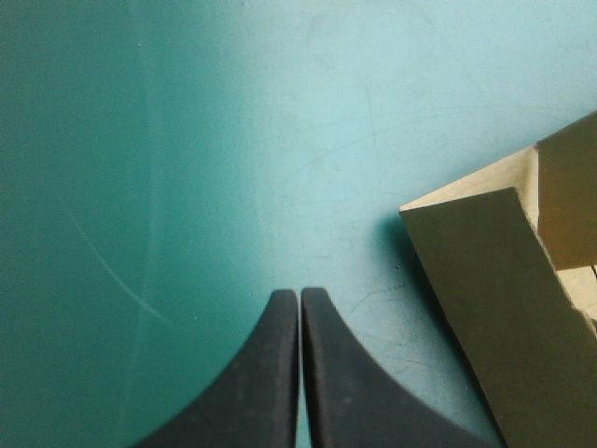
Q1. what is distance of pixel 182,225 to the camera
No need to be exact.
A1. Somewhere near 12 inches.

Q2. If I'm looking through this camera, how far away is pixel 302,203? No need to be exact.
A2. Its depth is about 12 inches.

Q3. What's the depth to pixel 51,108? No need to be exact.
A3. I'd say 12 inches.

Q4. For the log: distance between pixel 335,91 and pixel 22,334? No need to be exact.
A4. Close to 10 inches.

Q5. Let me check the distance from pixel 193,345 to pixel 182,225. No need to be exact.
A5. The distance is about 3 inches.

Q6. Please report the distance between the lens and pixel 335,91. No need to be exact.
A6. That's 13 inches.

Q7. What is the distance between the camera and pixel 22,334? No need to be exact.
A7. The camera is 11 inches from pixel 22,334.

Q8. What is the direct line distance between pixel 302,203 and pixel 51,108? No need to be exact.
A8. I'd say 7 inches.

